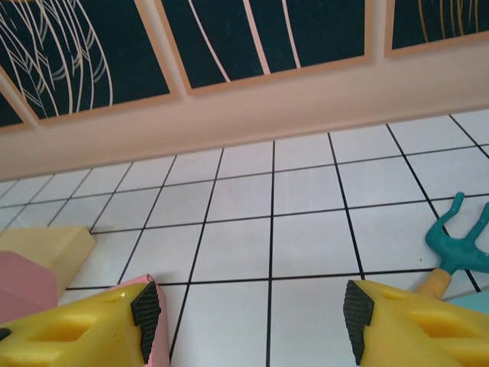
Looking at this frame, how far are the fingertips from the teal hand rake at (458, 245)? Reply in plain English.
31.5 centimetres from the fingertips.
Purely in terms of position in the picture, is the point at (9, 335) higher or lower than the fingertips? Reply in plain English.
In the picture, the point at (9, 335) appears lower than the fingertips.
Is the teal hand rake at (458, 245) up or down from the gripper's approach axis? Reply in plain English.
You'd move down.
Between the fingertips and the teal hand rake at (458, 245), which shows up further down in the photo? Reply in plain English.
The fingertips are further down in the photo.
